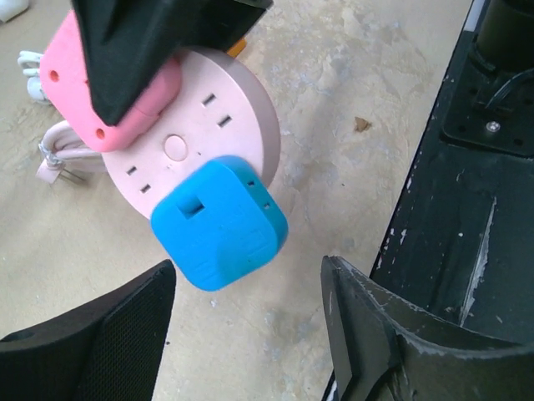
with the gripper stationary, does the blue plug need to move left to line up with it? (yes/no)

no

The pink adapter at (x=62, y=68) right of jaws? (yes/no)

no

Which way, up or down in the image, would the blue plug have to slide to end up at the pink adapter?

up

